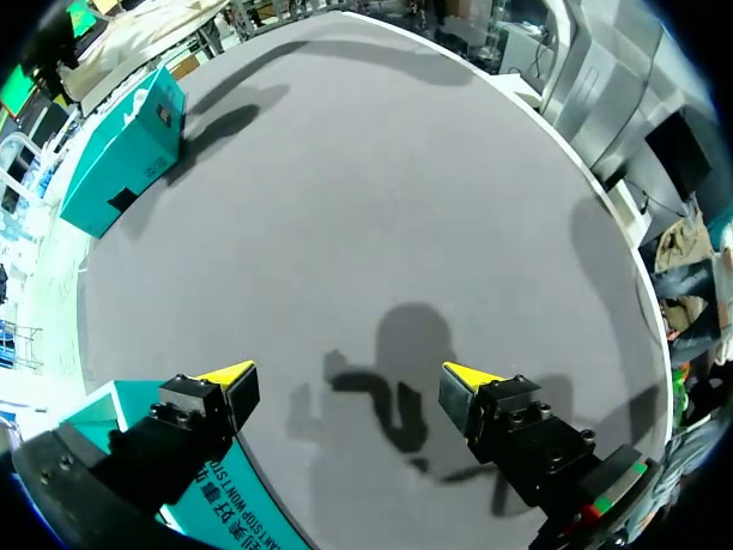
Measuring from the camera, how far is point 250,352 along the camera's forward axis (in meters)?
0.247

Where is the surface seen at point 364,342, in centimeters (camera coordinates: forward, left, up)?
(24.3, 0.2, -6.6)

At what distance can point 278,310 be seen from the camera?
0.847 ft

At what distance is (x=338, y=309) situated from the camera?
25.4 centimetres

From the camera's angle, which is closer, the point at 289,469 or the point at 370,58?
the point at 289,469

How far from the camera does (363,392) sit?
229 mm

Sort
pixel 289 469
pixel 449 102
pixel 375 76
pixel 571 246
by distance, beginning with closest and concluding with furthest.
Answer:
1. pixel 289 469
2. pixel 571 246
3. pixel 449 102
4. pixel 375 76

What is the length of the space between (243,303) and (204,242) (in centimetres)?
11.5

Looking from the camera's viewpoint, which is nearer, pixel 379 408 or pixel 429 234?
pixel 379 408

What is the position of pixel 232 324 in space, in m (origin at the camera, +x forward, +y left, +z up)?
(0.257, 0.152, -0.056)

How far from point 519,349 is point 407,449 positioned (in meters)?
0.155

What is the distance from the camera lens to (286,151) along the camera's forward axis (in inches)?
12.65

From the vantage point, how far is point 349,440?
215 mm

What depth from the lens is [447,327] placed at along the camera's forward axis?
0.240 meters

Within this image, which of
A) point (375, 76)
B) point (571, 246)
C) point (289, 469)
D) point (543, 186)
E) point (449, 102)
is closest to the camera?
point (289, 469)

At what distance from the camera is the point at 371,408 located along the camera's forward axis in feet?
0.733

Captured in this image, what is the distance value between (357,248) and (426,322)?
0.106m

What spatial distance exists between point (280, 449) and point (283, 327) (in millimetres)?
139

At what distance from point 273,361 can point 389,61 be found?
56.7 cm

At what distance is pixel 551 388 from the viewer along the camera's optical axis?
0.681 ft

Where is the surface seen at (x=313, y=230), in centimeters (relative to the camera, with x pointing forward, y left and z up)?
(28.1, 6.0, 5.0)

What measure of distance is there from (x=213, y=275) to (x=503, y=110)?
0.518 meters

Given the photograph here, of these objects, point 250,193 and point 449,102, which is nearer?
point 250,193
